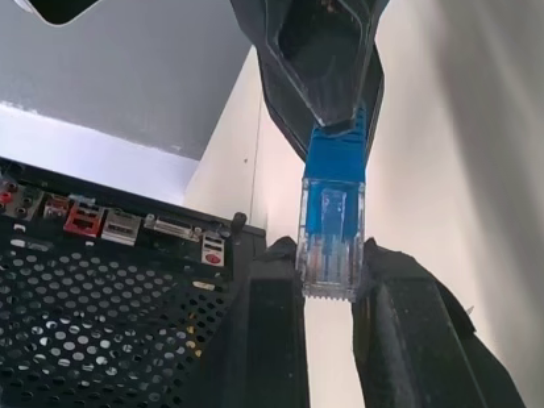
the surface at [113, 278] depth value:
0.279 m.
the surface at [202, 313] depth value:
0.285 m.
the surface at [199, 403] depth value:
0.062 m.
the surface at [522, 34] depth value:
0.159 m.
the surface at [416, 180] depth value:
0.192 m.
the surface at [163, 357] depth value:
0.249 m.
